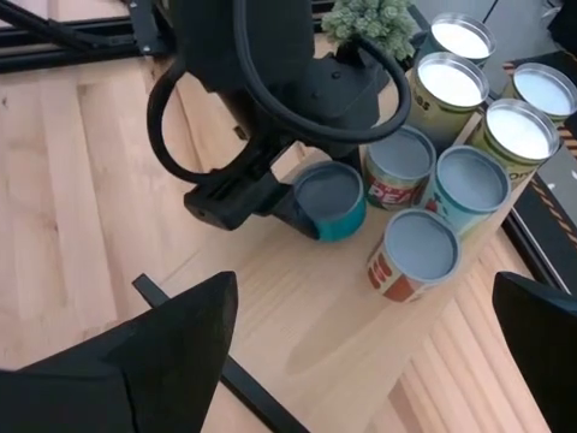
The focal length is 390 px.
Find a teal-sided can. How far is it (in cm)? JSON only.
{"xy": [328, 200], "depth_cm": 33.1}
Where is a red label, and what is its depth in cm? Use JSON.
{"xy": [397, 165], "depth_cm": 35.5}
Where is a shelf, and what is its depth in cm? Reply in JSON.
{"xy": [350, 325], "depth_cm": 32.7}
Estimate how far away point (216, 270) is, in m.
0.33
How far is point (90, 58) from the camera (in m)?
0.59
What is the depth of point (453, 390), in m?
0.46
